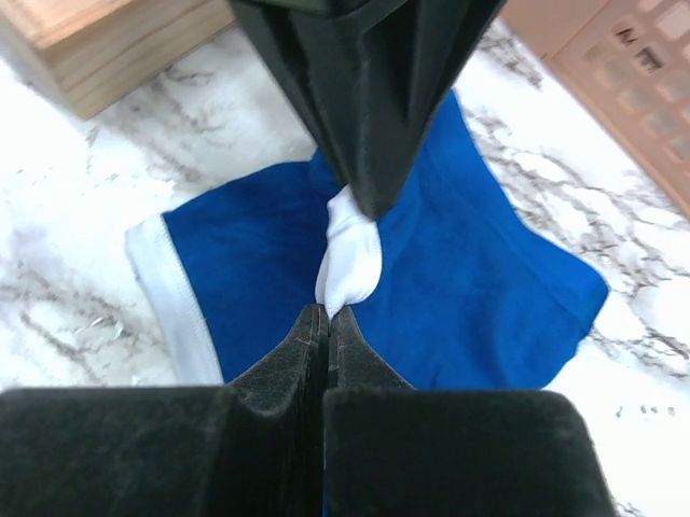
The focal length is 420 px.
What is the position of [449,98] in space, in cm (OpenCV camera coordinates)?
(5.5, -9.0, 23.2)

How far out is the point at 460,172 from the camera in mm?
229

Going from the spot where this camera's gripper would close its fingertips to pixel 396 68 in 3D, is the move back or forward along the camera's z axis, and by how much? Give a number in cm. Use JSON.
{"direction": "back", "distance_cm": 3.2}

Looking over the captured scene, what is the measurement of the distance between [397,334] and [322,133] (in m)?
0.108

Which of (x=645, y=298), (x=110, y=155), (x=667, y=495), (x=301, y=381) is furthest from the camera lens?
(x=645, y=298)

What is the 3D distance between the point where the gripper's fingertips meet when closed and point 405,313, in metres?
0.068

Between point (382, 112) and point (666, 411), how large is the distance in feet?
0.795

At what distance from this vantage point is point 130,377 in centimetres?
18.3

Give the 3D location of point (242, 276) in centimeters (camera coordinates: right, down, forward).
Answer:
(-5.0, 0.7, 19.9)

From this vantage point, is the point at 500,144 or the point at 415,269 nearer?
the point at 415,269

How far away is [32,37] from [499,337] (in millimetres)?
235

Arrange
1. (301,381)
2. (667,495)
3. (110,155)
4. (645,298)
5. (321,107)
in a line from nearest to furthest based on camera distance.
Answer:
(301,381) → (321,107) → (110,155) → (667,495) → (645,298)

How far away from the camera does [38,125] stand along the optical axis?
0.655 ft

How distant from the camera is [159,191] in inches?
8.06

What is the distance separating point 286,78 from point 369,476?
0.399ft

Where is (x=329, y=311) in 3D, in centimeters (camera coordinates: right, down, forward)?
(-0.6, 1.6, 13.6)

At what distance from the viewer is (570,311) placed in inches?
8.70

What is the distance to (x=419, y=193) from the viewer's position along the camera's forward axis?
22.2 centimetres

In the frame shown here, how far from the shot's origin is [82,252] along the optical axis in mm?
191

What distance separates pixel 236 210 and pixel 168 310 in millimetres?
56

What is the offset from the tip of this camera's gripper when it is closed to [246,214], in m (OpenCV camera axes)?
(-0.044, -0.042, 0.056)

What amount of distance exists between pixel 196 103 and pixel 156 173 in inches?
1.74

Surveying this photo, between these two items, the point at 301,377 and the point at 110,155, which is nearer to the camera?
the point at 301,377

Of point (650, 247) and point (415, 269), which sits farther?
point (650, 247)

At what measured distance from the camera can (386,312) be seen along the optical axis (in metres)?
0.204

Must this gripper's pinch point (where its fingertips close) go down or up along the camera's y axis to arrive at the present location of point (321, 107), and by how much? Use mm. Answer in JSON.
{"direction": "up", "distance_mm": 64}

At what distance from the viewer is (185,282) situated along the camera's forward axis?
19.6 cm
